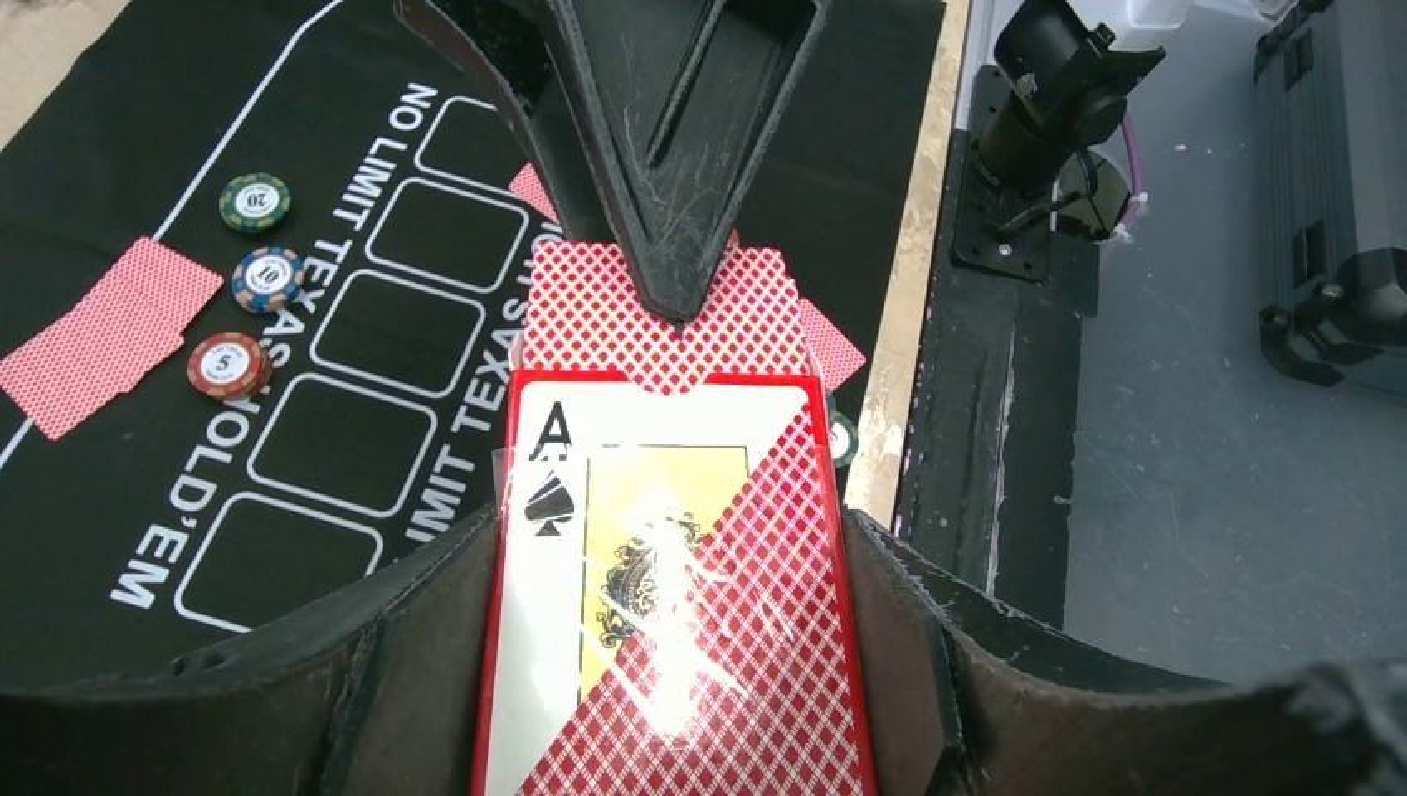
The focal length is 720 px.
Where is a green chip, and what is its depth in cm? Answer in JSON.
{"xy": [256, 199], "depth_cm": 46.0}
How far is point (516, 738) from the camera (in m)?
0.110
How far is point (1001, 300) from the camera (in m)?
0.512
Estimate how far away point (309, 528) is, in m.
0.406
